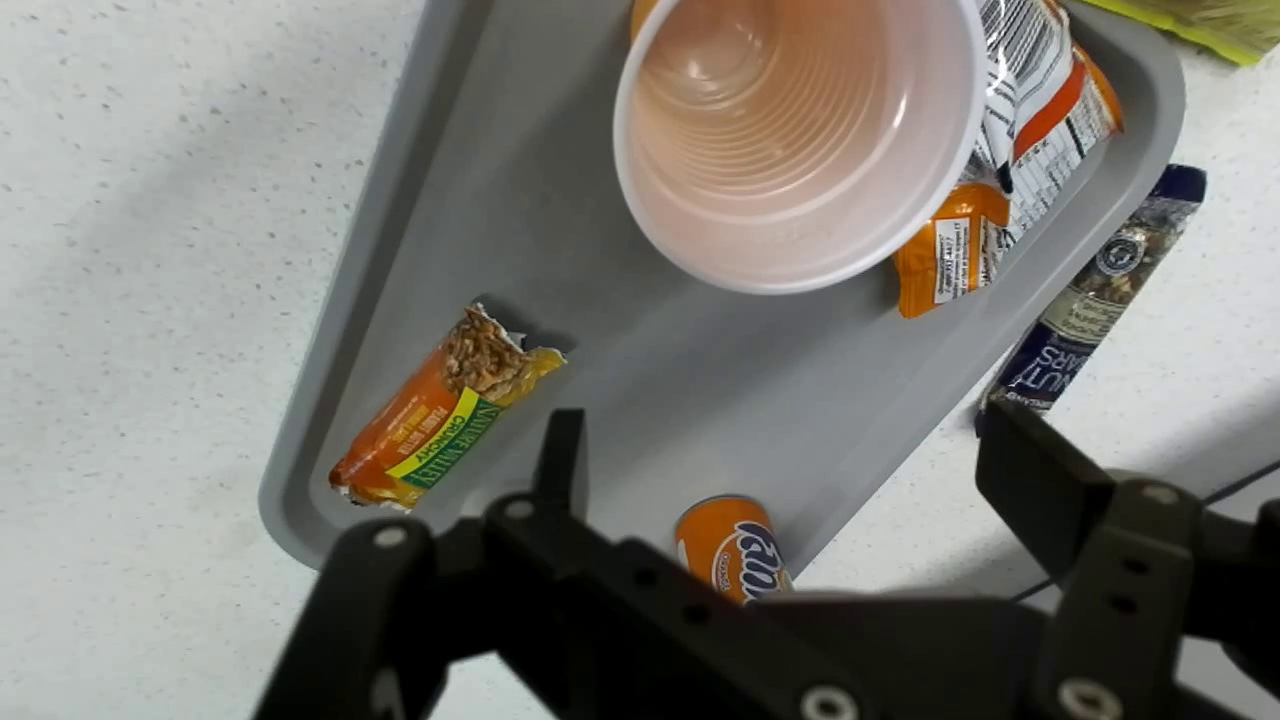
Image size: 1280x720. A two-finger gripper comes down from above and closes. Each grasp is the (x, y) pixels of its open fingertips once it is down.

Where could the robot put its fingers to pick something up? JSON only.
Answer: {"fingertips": [[381, 374], [493, 433]]}

